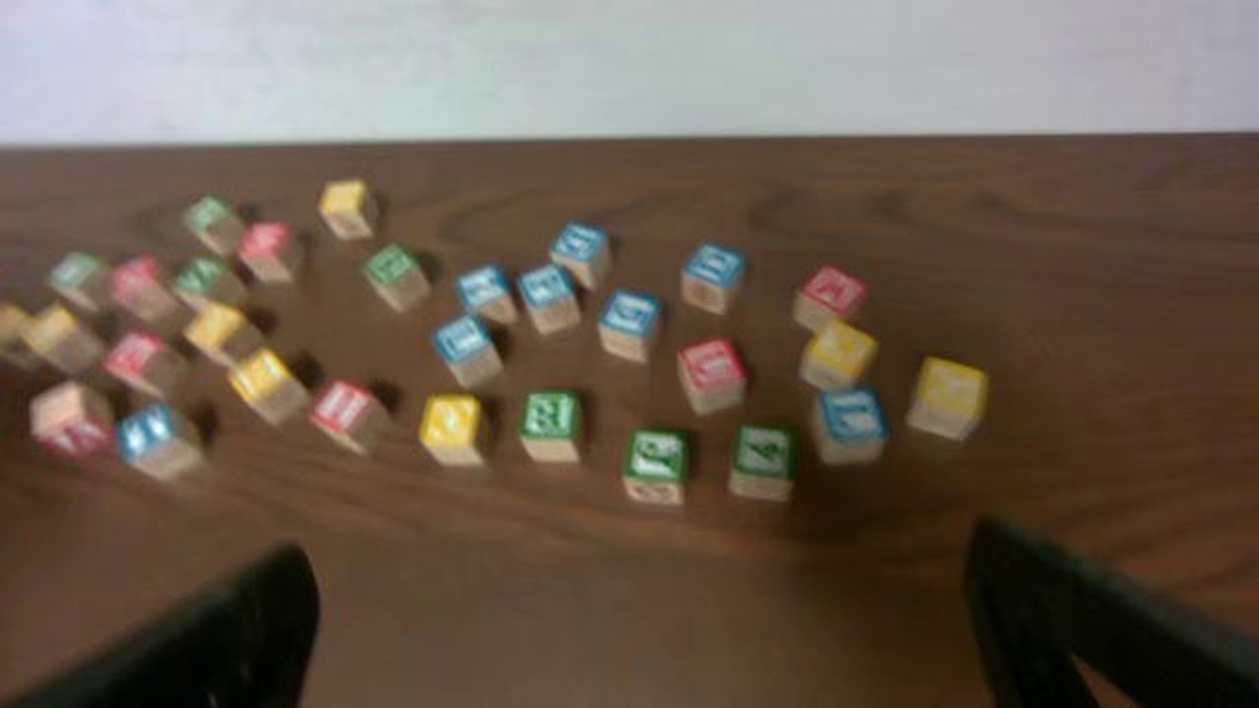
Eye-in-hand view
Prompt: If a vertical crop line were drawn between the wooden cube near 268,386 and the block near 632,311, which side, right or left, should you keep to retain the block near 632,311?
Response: right

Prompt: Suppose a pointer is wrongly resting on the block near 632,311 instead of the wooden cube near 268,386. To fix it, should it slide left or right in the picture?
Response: left

